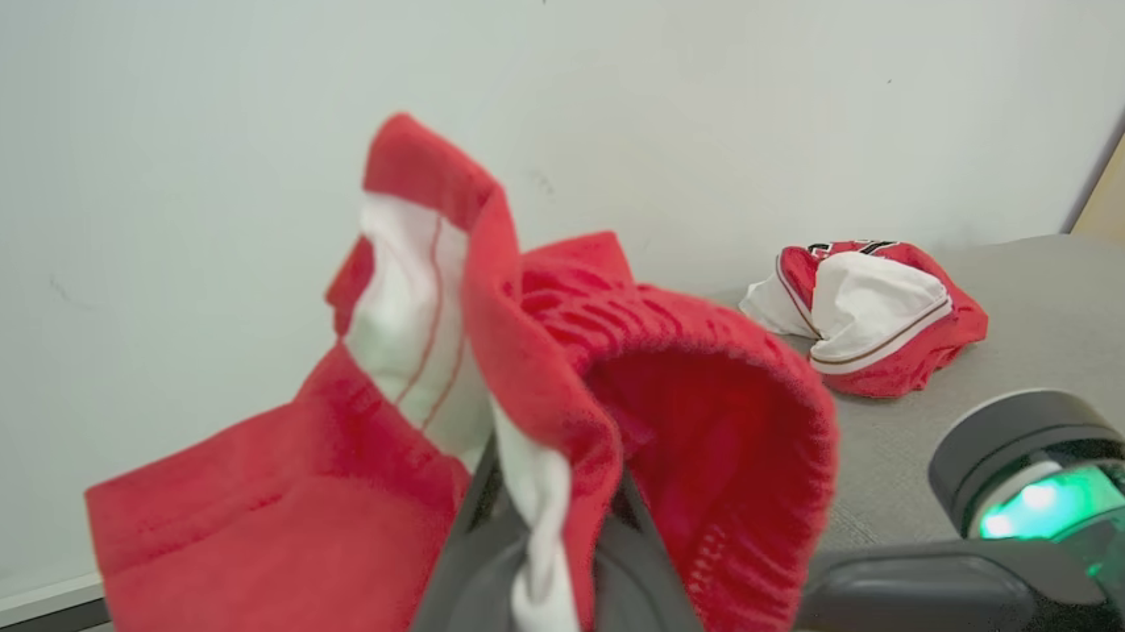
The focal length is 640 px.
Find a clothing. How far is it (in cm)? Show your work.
Location: (859, 296)
Endpoints: (792, 246), (936, 369)
Size in pixels = √((936 - 792)² + (369 - 246)²) = 189 px
Physical size ≈ 16.1 cm
Depth = focal length × physical size / size in pixels = 640 × 16.1 / 189 = 54.5 cm
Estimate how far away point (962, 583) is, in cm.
10.3
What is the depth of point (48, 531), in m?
0.588
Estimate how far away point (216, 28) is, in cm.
46.1
